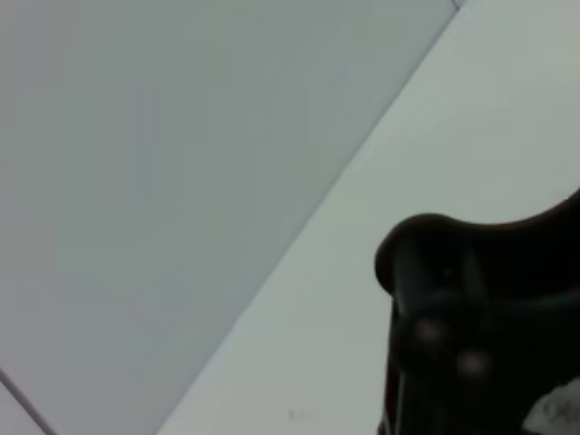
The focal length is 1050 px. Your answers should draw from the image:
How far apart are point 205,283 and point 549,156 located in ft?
0.511

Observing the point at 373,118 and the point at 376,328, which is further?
the point at 373,118

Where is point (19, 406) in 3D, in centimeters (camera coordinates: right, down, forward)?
(-10.0, 7.0, 39.0)

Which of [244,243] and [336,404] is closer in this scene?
[336,404]

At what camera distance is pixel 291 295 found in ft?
1.542

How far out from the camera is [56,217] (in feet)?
1.340

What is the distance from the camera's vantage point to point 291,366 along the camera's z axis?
1.378 ft

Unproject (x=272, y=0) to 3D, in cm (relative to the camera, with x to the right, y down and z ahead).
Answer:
(-0.8, -10.7, 51.8)

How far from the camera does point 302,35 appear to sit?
21.00 inches

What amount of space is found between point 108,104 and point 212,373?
0.123m

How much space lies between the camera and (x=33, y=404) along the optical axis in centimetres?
39.5

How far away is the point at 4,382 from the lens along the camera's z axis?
1.265 feet

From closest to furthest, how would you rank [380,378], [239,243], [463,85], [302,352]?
1. [380,378]
2. [302,352]
3. [239,243]
4. [463,85]

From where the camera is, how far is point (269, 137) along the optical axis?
507 millimetres

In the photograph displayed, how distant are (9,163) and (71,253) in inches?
1.74

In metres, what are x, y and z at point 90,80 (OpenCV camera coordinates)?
(-0.082, -0.056, 0.427)

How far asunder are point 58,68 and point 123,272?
88 millimetres

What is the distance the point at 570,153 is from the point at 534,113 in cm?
5.3

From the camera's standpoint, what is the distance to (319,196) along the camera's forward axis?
53.3cm

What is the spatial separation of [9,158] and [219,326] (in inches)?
5.06

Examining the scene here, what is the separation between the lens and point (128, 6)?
44.6cm

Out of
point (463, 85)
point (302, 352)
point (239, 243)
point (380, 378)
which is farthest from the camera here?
point (463, 85)

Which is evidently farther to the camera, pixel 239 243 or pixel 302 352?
pixel 239 243
